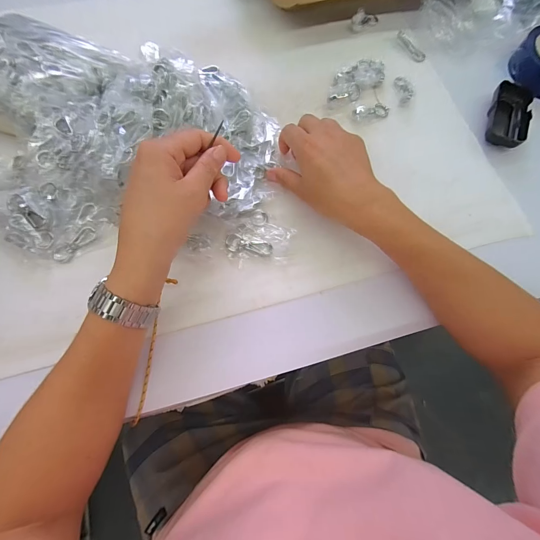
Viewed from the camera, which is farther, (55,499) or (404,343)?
(404,343)

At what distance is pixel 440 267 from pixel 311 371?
1.001 feet

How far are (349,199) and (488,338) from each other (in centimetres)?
20.8

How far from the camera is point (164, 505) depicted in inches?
16.49

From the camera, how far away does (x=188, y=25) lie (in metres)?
0.499

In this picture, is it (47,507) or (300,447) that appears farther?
(300,447)

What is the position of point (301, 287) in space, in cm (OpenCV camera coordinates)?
(3.8, 2.1, 36.2)

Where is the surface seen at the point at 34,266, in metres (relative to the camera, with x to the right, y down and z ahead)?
(-0.279, -0.004, 0.355)

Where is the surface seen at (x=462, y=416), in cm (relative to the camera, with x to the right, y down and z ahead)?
(63.4, 48.3, 98.6)

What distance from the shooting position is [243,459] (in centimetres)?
33.9

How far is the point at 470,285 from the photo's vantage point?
1.052 ft

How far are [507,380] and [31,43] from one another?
2.228 ft

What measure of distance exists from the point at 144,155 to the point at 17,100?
258mm

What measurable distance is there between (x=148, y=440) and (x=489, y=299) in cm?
50.9

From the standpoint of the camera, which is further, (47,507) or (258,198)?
(258,198)

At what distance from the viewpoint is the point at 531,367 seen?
29.4 cm

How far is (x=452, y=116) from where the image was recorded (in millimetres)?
447

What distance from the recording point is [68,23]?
1.544ft

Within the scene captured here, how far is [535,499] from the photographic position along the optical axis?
0.720ft

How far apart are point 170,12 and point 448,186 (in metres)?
0.528

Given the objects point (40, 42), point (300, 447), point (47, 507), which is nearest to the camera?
point (47, 507)

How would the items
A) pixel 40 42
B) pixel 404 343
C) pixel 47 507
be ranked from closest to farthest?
pixel 47 507 < pixel 40 42 < pixel 404 343

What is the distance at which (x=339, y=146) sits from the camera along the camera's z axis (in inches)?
13.12
